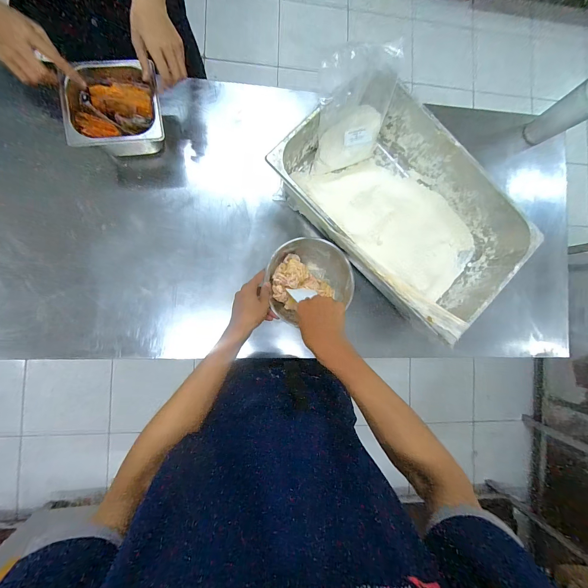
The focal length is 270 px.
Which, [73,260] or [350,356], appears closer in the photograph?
[350,356]

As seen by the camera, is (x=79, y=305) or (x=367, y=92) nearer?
(x=367, y=92)

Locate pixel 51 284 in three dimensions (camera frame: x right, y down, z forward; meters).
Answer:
(-0.541, -0.020, 0.610)

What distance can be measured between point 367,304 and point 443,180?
0.348 meters

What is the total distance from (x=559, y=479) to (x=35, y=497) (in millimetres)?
2954

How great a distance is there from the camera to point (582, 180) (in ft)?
6.093

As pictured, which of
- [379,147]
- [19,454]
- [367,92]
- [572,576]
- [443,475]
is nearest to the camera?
[443,475]

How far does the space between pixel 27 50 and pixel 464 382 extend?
7.086ft

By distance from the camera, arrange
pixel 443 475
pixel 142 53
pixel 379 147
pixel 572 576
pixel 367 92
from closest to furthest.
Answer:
pixel 443 475
pixel 142 53
pixel 367 92
pixel 379 147
pixel 572 576

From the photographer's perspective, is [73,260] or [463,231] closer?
[73,260]

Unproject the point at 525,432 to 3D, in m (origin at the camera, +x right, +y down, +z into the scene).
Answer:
(1.398, 0.837, 1.648)

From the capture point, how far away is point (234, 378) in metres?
0.521

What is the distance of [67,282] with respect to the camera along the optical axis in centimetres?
61.4

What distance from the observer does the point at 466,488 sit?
36.0 centimetres

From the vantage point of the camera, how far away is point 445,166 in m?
0.621

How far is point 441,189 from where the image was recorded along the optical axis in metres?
0.679

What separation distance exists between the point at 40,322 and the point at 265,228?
54.1 centimetres

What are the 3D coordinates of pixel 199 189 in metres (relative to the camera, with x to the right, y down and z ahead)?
(-0.223, -0.248, 0.646)

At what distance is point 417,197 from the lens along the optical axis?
2.291ft

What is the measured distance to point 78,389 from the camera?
1.607 m

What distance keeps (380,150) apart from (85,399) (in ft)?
6.631

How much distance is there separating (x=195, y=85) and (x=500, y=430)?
2.232m

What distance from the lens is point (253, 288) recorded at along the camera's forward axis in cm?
53.0
